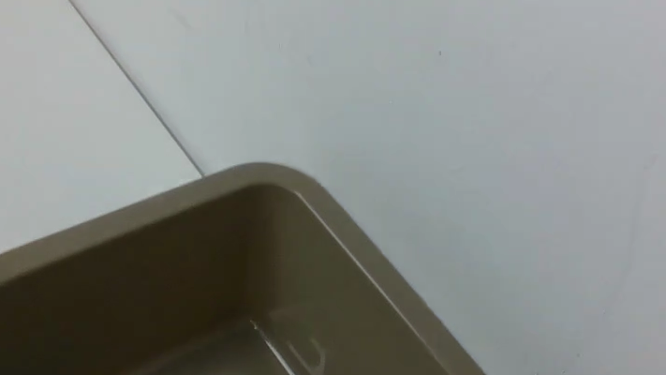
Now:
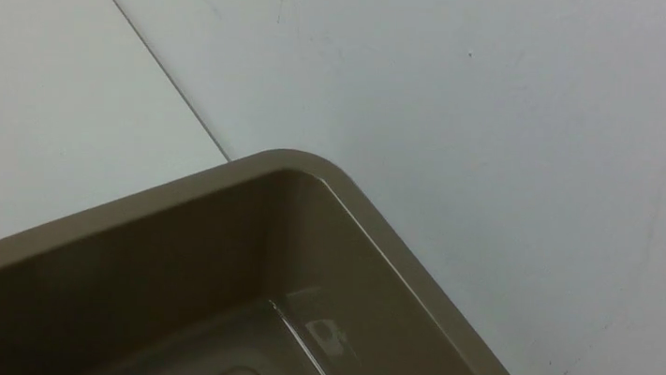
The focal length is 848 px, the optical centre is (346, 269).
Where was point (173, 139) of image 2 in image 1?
[148, 159]
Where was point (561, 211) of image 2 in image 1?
[541, 218]
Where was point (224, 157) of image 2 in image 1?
[197, 170]
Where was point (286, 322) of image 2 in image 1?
[268, 342]
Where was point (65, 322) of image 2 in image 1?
[37, 353]
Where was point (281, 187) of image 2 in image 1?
[257, 202]
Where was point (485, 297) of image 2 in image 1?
[469, 309]
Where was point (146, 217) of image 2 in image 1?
[117, 241]
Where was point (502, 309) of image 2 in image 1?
[487, 321]
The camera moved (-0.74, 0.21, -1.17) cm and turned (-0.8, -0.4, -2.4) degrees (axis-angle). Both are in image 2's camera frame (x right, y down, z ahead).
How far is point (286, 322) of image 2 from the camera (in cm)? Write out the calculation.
Same point in image 1: (268, 342)
Lens distortion: small
Corrected for the turn = (268, 342) rotated by (0.8, 0.4, 2.4) degrees = (271, 327)
Shift in x = 271 - 286 = -15 px
Pixels from centre = 271 - 346 = -75 px
Depth = (focal length * move right - pixels from centre * move ahead) / shift = (848 * (-0.74) - (-75) * (-1.17)) / (-15) = (-627.52 - 87.75) / (-15) = -715.27 / (-15) = 47.7 cm
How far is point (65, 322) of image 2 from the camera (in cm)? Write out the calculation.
Same point in image 1: (37, 353)
Lens distortion: small
Corrected for the turn = (37, 353) rotated by (0.8, 0.4, 2.4) degrees = (41, 328)
Shift in x = 41 - 65 = -24 px
Pixels from centre = 41 - 346 = -305 px
Depth = (focal length * move right - pixels from centre * move ahead) / shift = (848 * (-0.74) - (-305) * (-1.17)) / (-24) = (-627.52 - 356.85) / (-24) = -984.37 / (-24) = 41.0 cm
